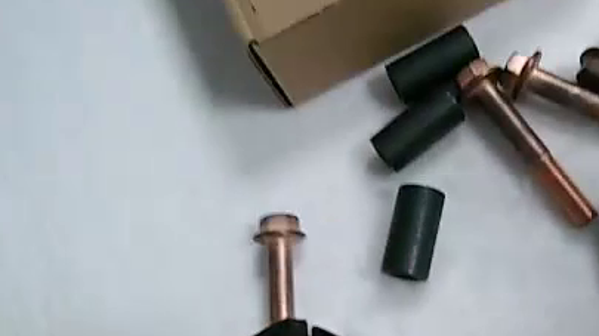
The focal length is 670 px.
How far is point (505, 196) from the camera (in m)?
0.25
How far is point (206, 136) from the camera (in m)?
0.29
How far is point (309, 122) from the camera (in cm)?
27.9
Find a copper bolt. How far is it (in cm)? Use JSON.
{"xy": [479, 86], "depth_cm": 25.2}
